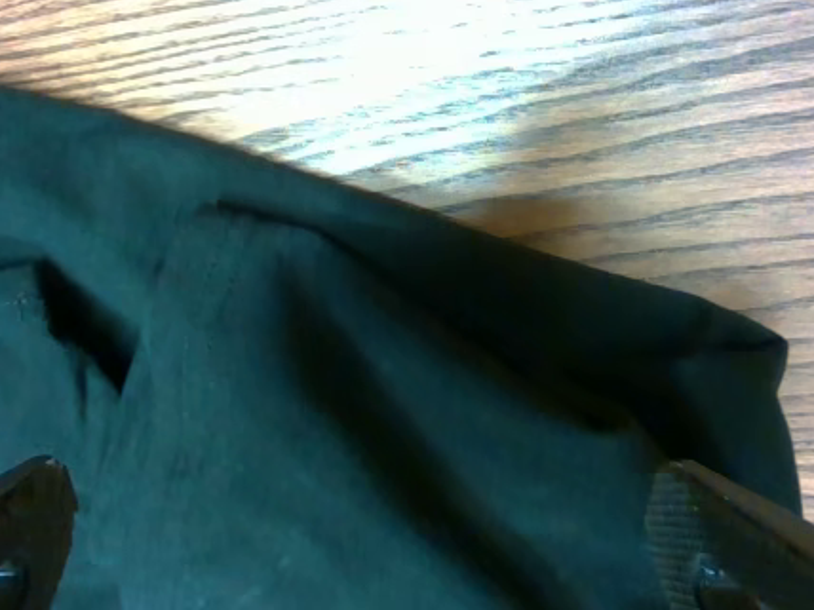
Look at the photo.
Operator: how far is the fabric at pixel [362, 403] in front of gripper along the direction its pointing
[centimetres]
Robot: 6.9
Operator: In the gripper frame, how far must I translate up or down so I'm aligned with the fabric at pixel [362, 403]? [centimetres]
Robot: 3.6 down
